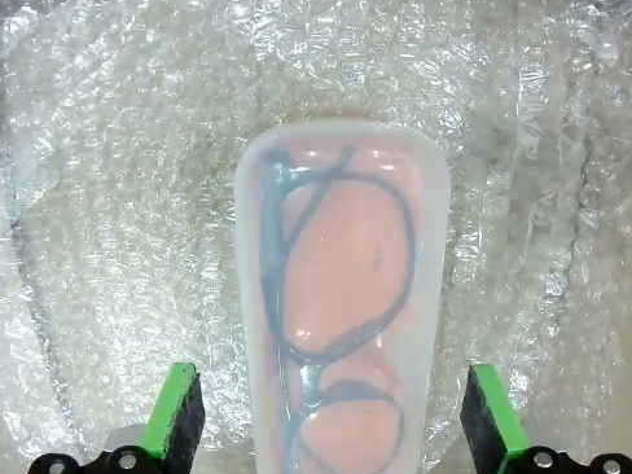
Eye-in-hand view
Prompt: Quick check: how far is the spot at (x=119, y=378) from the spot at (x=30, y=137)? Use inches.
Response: I'd say 3.9 inches.

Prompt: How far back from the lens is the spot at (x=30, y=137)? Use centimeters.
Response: The camera is 13.9 centimeters from the spot at (x=30, y=137).

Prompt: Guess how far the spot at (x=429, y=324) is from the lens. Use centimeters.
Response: Close to 14.8 centimeters.

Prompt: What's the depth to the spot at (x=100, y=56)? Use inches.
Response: Estimated at 5.2 inches.

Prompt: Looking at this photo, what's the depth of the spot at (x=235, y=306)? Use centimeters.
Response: Looks like 16.5 centimeters.

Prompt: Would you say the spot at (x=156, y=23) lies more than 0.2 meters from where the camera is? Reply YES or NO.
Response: NO

